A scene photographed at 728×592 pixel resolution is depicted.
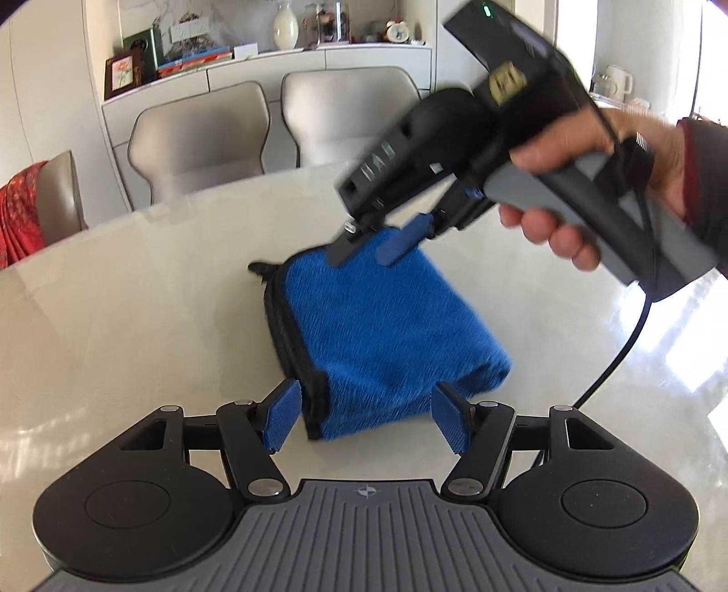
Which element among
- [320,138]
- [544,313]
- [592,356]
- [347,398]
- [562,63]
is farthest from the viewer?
[320,138]

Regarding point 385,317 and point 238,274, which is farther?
point 238,274

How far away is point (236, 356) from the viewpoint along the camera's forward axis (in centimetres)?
25.1

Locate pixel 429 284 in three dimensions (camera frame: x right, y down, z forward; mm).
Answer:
(51, -19, 276)

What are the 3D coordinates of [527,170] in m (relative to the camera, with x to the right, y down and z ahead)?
(0.069, -0.059, 0.127)

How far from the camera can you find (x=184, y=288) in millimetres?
312

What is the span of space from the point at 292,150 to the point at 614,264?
1.137 m

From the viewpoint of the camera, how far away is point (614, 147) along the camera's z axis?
0.098 metres

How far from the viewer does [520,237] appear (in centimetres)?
36.8

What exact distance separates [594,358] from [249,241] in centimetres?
37.1

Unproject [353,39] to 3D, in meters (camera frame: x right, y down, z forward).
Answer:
(-0.057, -1.126, 1.106)

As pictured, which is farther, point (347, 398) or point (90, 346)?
point (90, 346)

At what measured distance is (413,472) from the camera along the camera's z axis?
0.607ft

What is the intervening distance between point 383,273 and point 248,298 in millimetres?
124

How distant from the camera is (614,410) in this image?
201 mm

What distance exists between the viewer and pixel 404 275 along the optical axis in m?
0.285

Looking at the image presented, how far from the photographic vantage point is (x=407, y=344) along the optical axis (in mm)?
228

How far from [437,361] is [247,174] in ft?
3.073

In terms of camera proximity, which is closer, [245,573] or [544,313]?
[245,573]

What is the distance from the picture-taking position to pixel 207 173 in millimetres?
916

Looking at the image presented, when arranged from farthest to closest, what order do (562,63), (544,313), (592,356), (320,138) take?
(320,138)
(544,313)
(592,356)
(562,63)

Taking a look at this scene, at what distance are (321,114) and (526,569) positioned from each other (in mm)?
1111

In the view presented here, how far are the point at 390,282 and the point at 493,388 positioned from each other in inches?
4.65
